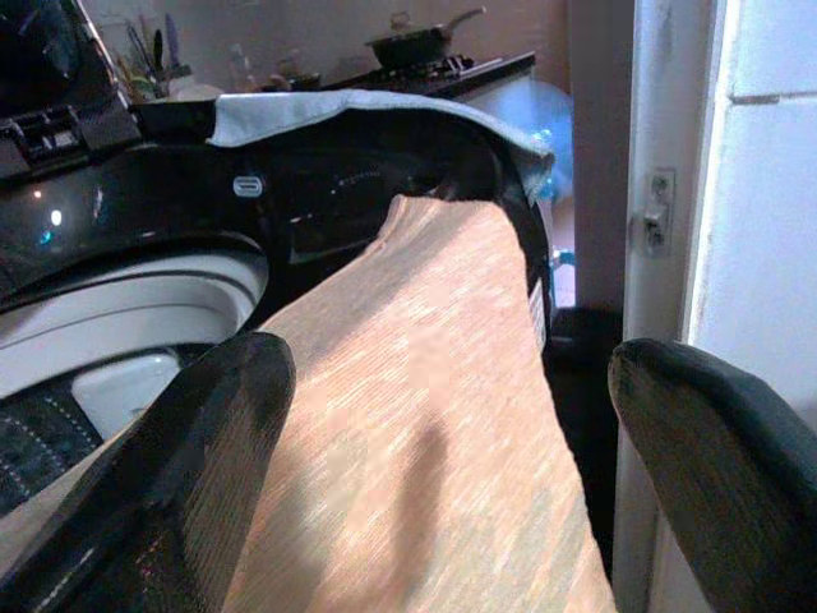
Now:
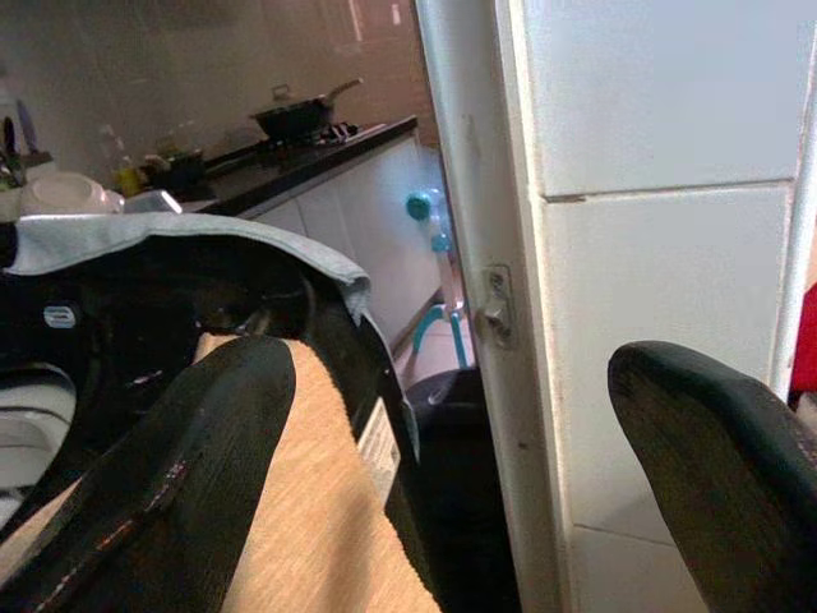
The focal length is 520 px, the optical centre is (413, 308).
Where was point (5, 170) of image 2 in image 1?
[153, 80]
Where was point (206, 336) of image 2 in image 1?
[399, 197]
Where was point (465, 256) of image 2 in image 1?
[633, 157]
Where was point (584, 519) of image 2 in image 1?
hidden
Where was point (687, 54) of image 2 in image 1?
out of view
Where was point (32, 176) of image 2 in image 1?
[174, 88]
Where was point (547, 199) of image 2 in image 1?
[734, 101]
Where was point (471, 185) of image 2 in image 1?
[655, 83]
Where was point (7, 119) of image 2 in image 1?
[157, 31]
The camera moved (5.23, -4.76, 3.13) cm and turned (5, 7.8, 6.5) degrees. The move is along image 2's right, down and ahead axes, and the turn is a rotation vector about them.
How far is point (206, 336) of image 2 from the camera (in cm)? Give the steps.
In image 1: (399, 197)
Lens distortion: small
Corrected for the turn = (399, 197) rotated by (-5, -7.8, -6.5) degrees = (318, 249)
Disparity in x = 318 - 206 = 112 px
Pixels from centre = 318 - 413 = -95 px
Depth = (focal length · move right - pixels from centre · move ahead) / disparity = (520 · 5.23 - (-95) · 3.13) / 112 = (2719.6 - (-297.35)) / 112 = 3016.95 / 112 = 26.9 cm
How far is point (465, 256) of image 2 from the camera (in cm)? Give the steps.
In image 1: (633, 157)
Lens distortion: small
Corrected for the turn = (633, 157) rotated by (-5, -7.8, -6.5) degrees = (535, 192)
Disparity in x = 535 - 465 = 70 px
Pixels from centre = 535 - 413 = 122 px
Depth = (focal length · move right - pixels from centre · move ahead) / disparity = (520 · 5.23 - 122 · 3.13) / 70 = (2719.6 - 381.86) / 70 = 2337.74 / 70 = 33.4 cm
